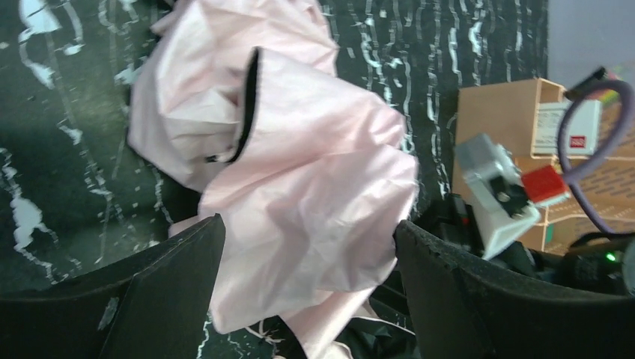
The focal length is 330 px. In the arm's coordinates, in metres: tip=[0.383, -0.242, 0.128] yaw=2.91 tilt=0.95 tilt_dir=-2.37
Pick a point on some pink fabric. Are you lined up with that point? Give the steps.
Pink fabric: pixel (186, 87)
Where the gripper would land if lowered vertically: (306, 221)
Gap right in the image ≈ -0.035 m
Gap up in the image ≈ 0.065 m
Image right, in the arm's axes = (cos(yaw), sin(yaw)) = (cos(2.91), sin(2.91)) = (-0.973, 0.230)
Image up, in the arm's axes = (-sin(yaw), cos(yaw)) = (-0.230, -0.973)
Move = gap right × image right + gap up × image up = -0.035 × (-0.973, 0.230) + 0.065 × (-0.230, -0.973) = (0.019, -0.071) m
Goal = tip + move = (0.383, -0.242) + (0.019, -0.071) = (0.402, -0.313) m
Length of the move = √(0.019² + (-0.071)²) = 0.073 m
Lined up (within 0.02 m)? 0.073 ≥ 0.02, so no
